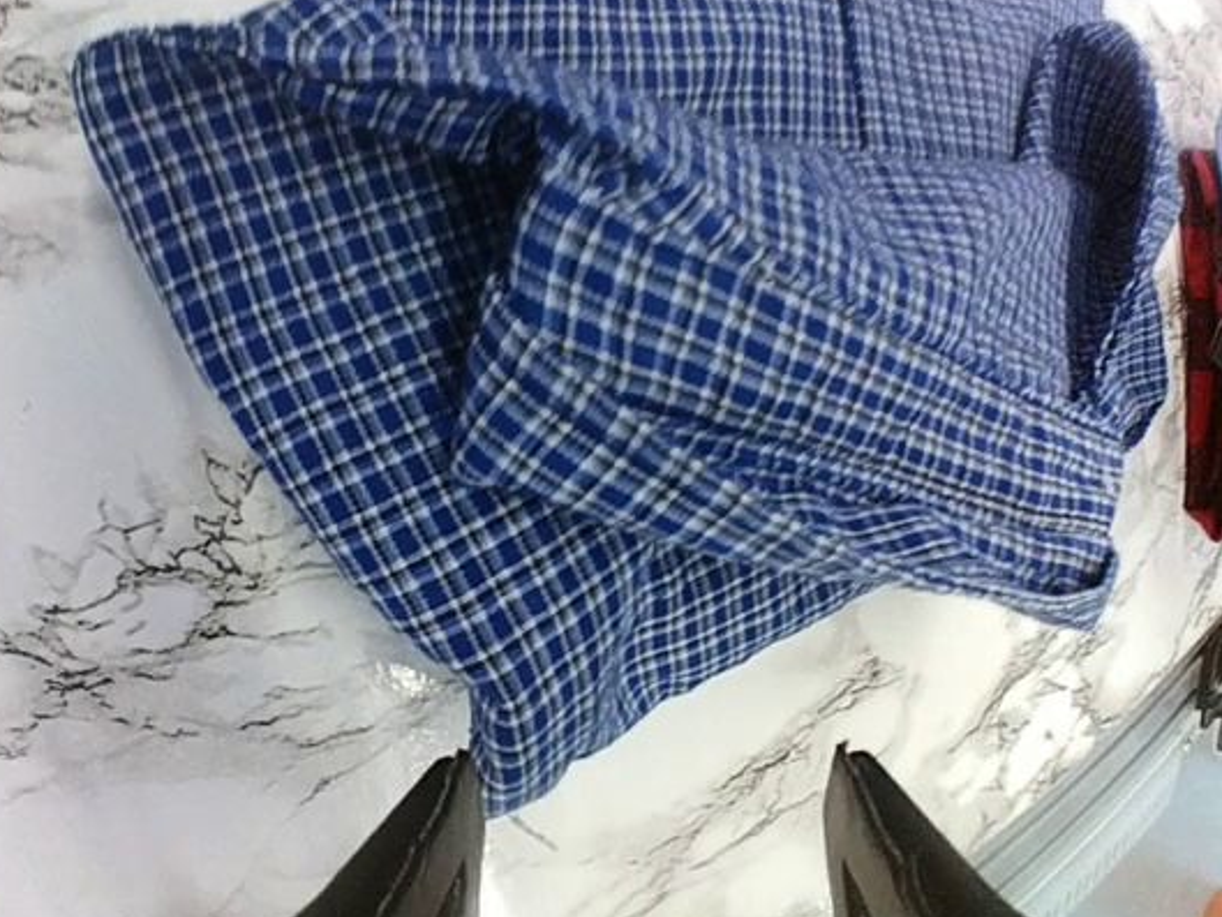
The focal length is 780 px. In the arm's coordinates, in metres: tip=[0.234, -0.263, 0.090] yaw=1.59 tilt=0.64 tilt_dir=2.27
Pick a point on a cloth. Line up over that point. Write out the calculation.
Cloth: pixel (657, 264)
Going straight down, the gripper lands at: (526, 676)
Error right in the image ≈ 0.014 m
Error up in the image ≈ 0.071 m
Image right, in the arm's axes = (cos(yaw), sin(yaw)) = (cos(1.59), sin(1.59)) = (-0.019, 1.000)
Image up, in the arm's axes = (-sin(yaw), cos(yaw)) = (-1.000, -0.019)
Move = error right × image right + error up × image up = 0.014 × (-0.019, 1.000) + 0.071 × (-1.000, -0.019) = (-0.071, 0.013) m
New position = tip + move = (0.234, -0.263) + (-0.071, 0.013) = (0.163, -0.250) m
Distance to move = √((-0.071)² + 0.013²) = 0.072 m
Lined up before moving (within 0.02 m)? 0.072 ≥ 0.02, so no
